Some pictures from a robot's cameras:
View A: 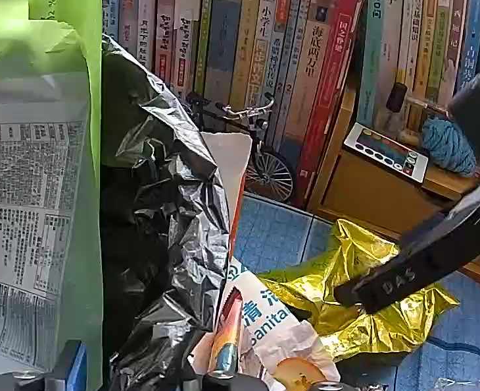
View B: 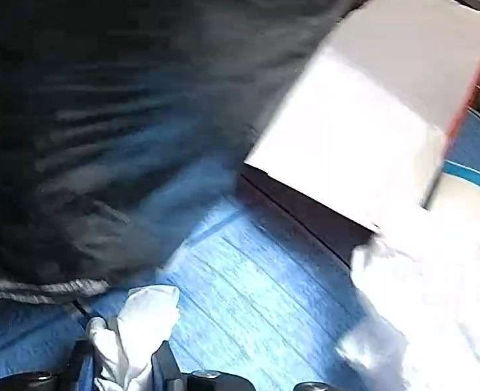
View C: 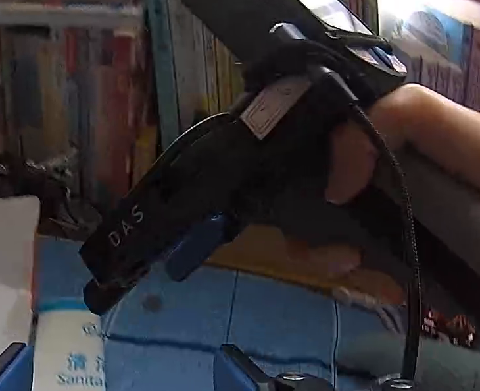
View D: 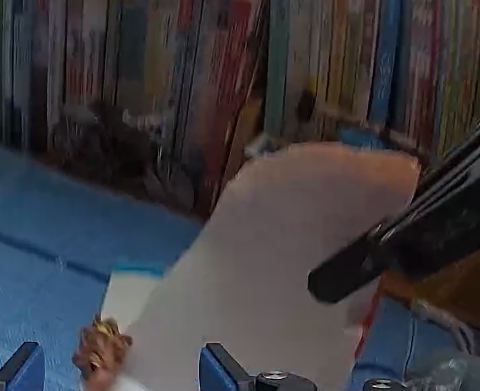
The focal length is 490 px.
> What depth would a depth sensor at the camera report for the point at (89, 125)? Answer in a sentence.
From the look of it, the point at (89, 125) is 18.8 inches from the camera.
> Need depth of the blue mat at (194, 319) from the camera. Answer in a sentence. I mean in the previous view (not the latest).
The blue mat at (194, 319) lies at roughly 17.6 inches from the camera.
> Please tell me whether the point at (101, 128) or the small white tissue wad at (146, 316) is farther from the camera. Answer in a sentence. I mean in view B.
Of the point at (101, 128) and the small white tissue wad at (146, 316), the more distant from the viewpoint is the small white tissue wad at (146, 316).
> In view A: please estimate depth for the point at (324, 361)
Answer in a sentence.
The distance from the camera to the point at (324, 361) is 12.9 inches.
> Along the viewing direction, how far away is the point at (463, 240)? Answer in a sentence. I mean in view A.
The z-distance from the camera to the point at (463, 240) is 9.4 inches.
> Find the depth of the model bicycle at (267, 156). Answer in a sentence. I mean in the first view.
The estimated depth of the model bicycle at (267, 156) from the camera is 18.8 inches.
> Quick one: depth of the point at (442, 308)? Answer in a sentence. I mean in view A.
Measured from the camera, the point at (442, 308) is 16.2 inches away.
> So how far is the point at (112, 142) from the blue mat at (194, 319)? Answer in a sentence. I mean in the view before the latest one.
The 3D distance between the point at (112, 142) and the blue mat at (194, 319) comes to 7.3 inches.
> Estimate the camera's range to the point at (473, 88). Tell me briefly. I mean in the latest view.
The depth of the point at (473, 88) is 17.2 inches.
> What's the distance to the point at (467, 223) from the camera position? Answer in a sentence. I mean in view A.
The distance from the camera to the point at (467, 223) comes out to 9.3 inches.
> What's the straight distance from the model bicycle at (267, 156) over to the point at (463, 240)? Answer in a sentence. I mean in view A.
distance from the model bicycle at (267, 156) to the point at (463, 240) is roughly 10.3 inches
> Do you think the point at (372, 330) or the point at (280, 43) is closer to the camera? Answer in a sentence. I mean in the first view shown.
Of the point at (372, 330) and the point at (280, 43), the one in front from the camera's view is the point at (372, 330).
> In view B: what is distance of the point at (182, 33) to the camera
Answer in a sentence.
The distance between the lens and the point at (182, 33) is 2.8 inches.
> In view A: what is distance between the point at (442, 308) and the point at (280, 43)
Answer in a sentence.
The point at (442, 308) and the point at (280, 43) are 11.0 inches apart.
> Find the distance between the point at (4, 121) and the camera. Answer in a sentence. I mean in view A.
Along the camera's viewing axis, the point at (4, 121) is 8.5 inches out.
